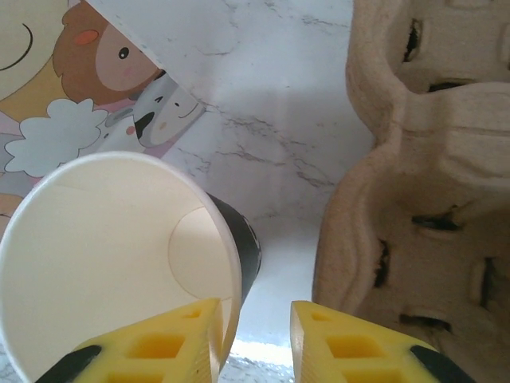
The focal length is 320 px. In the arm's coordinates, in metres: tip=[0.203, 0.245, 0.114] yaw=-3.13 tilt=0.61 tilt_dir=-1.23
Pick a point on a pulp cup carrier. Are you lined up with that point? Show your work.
Pulp cup carrier: pixel (429, 159)
Going straight down, the gripper lands at: (294, 271)
Error right in the image ≈ 0.059 m
Error up in the image ≈ 0.051 m
Image right, in the arm's axes = (cos(yaw), sin(yaw)) = (cos(-3.13), sin(-3.13)) = (-1.000, -0.012)
Image up, in the arm's axes = (-sin(yaw), cos(yaw)) = (0.012, -1.000)
Move = error right × image right + error up × image up = 0.059 × (-1.000, -0.012) + 0.051 × (0.012, -1.000) = (-0.058, -0.052) m
Target = tip + move = (0.203, 0.245) + (-0.058, -0.052) = (0.145, 0.193) m
Distance to move = √((-0.058)² + (-0.052)²) = 0.078 m
Lined up (within 0.02 m)? 0.078 ≥ 0.02, so no
